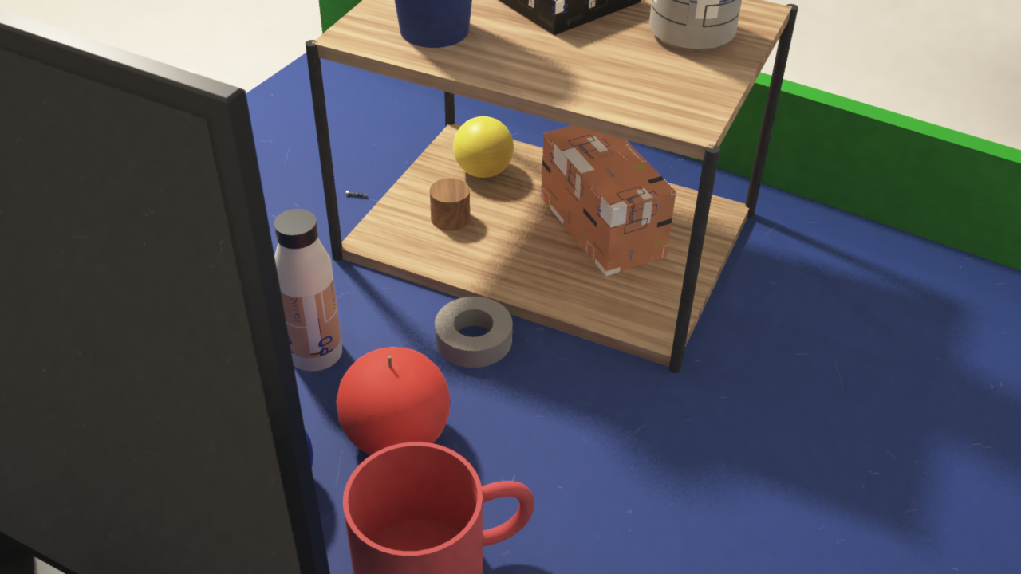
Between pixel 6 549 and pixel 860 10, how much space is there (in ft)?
9.675

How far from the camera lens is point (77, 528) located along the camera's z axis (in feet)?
1.860

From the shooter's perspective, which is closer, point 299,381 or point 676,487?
point 676,487

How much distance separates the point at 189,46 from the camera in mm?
2934

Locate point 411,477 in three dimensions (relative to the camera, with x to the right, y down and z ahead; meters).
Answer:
(-0.065, 0.126, 0.712)

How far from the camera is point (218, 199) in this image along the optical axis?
0.332 meters

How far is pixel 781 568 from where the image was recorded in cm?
72.4

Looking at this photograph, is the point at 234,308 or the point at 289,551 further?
the point at 289,551

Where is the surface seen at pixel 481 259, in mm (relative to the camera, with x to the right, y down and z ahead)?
(-25, -24, 935)

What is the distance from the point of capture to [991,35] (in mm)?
3044

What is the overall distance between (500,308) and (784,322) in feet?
0.778

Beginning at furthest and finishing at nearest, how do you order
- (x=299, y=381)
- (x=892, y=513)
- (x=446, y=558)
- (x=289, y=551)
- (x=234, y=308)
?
(x=299, y=381) → (x=892, y=513) → (x=446, y=558) → (x=289, y=551) → (x=234, y=308)

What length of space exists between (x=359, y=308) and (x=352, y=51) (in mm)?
219

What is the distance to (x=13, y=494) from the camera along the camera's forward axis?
0.583 meters

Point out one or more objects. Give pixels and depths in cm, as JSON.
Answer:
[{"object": "ball", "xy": [483, 147], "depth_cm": 98.1}, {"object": "box", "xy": [607, 198], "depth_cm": 88.3}]

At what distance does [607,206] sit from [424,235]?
0.574 feet

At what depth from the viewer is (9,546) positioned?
70.2 cm

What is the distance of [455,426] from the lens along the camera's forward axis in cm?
81.1
